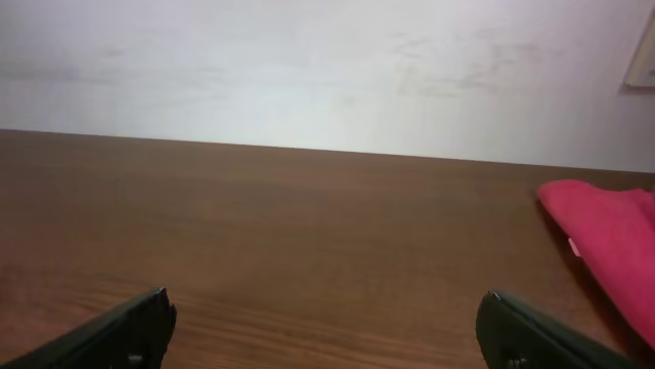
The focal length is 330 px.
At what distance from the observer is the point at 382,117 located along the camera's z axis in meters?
0.60

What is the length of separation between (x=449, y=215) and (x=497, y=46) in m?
0.28

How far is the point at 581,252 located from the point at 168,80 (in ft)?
2.28

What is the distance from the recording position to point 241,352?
0.27m

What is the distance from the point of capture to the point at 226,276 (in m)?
0.35

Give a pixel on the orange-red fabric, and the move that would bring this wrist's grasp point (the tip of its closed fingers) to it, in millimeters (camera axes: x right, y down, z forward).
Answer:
(609, 241), offset (287, 24, 236)

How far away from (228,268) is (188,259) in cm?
5.0

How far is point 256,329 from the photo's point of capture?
0.29 meters

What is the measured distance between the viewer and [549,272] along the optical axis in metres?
0.35

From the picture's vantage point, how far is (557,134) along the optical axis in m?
0.56

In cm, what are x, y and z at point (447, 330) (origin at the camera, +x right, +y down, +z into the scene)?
(10.7, 12.8, 28.7)

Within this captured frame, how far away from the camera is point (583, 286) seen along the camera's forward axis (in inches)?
12.99

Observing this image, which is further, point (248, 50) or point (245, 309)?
point (248, 50)

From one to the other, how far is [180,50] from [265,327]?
0.53 metres

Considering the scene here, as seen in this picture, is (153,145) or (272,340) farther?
(153,145)

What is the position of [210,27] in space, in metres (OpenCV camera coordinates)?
(-0.199, -0.272, 0.576)

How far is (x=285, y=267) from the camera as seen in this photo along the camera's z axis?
1.177 ft

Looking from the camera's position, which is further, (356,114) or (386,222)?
(356,114)
